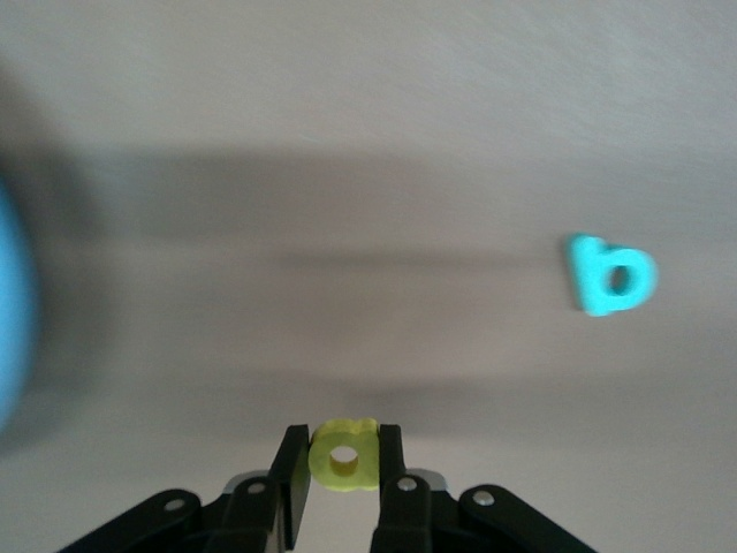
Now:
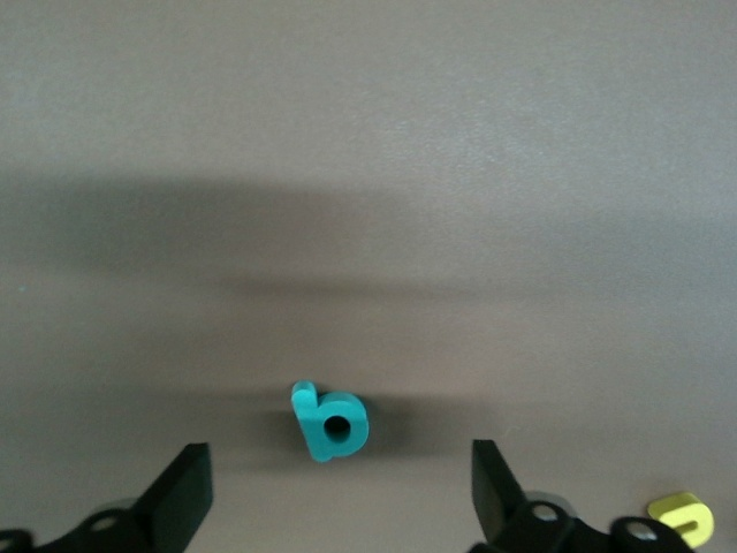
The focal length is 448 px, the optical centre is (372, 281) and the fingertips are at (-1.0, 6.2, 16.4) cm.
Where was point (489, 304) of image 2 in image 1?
out of view
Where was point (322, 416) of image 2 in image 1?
[609, 265]
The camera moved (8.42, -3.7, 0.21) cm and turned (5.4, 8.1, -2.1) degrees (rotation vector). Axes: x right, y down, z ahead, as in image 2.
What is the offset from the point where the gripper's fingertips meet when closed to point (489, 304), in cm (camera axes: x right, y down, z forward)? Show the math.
In image 1: out of view, so can't triangulate
Depth: about 17.0 cm
Right of the camera = (x - centre x) * depth / focal length = (489 - 372) * 17.0 / 448 = 4.4 cm
Down from the camera = (y - centre y) * depth / focal length = (304 - 281) * 17.0 / 448 = 0.9 cm
Offset = (right, down, depth) - fingertips = (4.4, 0.9, 17.0) - (-1.0, 6.2, 16.4) = (5.4, -5.3, 0.6) cm
Between the fingers? no
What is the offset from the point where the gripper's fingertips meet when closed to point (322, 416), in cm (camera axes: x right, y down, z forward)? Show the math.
In image 1: (609, 265)
Lens distortion: small
Corrected for the turn = (609, 265) rotated by (-5.4, -8.1, 2.1) degrees = (533, 314)
Shift in x = 533 - 322 = 211 px
Pixels from centre = 533 - 372 = 161 px
Depth = (focal length * move right - pixels from centre * move ahead) / shift = (448 * 8.42 - 161 * 0.21) / 211 = (3772.16 - 33.81) / 211 = 3738.35 / 211 = 17.7 cm
Right of the camera = (x - centre x) * depth / focal length = (322 - 372) * 17.7 / 448 = -2.0 cm
Down from the camera = (y - centre y) * depth / focal length = (416 - 281) * 17.7 / 448 = 5.3 cm
Offset = (right, down, depth) - fingertips = (-2.0, 5.3, 17.7) - (-1.0, 6.2, 16.4) = (-1.0, -0.9, 1.3) cm
Between the fingers? maybe
